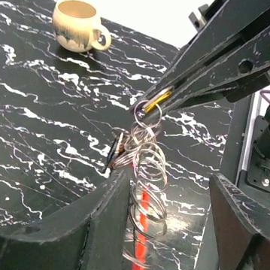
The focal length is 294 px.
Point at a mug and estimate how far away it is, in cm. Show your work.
Position in the image: (77, 23)
Opposite edges: (78, 0), (84, 52)
Apparent size = sqrt((84 - 78)**2 + (52 - 0)**2) = 52 px
Physical size ~ 11.5 cm
Distance = focal length * physical size / apparent size = 294 * 11.5 / 52 = 65.0 cm
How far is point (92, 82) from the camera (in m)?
0.616
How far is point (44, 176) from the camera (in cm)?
45.7
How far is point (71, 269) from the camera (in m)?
0.069
